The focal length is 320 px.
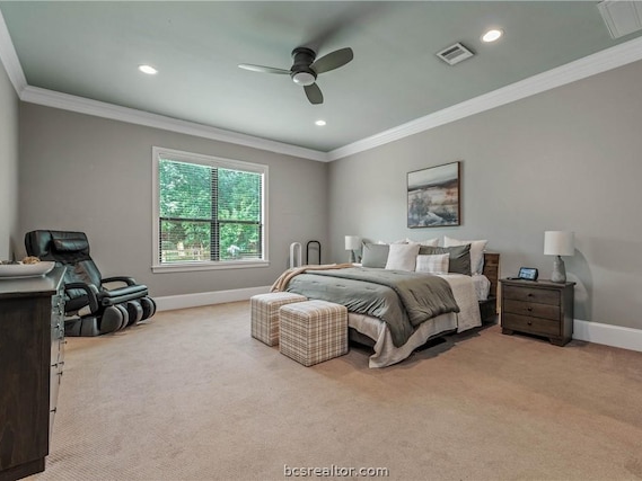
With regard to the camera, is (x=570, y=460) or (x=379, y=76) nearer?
(x=570, y=460)

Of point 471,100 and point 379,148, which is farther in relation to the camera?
point 379,148

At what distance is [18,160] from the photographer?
13.2ft

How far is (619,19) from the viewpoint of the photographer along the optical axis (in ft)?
8.40

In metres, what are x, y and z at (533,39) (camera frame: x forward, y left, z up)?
(2.89, -1.98, 1.87)

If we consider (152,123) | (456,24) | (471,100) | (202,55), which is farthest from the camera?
(152,123)

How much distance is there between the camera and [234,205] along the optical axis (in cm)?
582

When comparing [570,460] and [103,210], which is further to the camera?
[103,210]

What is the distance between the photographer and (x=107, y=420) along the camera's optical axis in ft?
6.49

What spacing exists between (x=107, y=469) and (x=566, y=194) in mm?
4474

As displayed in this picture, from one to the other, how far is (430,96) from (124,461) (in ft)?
14.9

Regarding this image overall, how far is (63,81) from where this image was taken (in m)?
3.91

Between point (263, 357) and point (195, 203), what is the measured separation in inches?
131

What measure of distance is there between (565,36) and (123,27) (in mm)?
3973

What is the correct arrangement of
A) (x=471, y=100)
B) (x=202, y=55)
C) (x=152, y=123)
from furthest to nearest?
1. (x=152, y=123)
2. (x=471, y=100)
3. (x=202, y=55)

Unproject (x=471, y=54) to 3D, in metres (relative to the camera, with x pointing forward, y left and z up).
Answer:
(3.12, -1.50, 1.86)

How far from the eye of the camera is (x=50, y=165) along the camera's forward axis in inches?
167

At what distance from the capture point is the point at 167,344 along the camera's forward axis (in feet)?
11.2

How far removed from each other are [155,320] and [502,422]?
4187mm

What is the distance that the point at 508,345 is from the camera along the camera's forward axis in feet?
10.5

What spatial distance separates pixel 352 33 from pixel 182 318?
4.03m

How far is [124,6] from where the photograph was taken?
264 centimetres

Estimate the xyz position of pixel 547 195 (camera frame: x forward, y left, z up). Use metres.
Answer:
(3.59, -2.64, 0.52)
